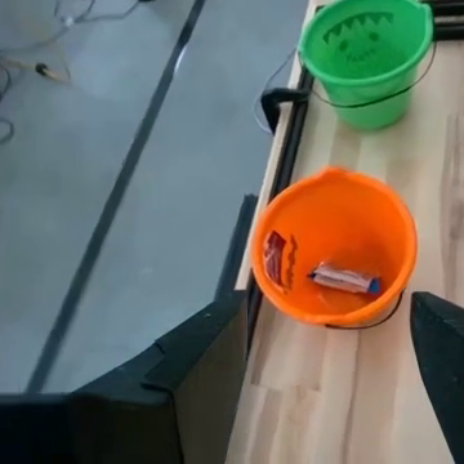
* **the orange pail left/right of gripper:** right
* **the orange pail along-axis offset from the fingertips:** 39.3 centimeters
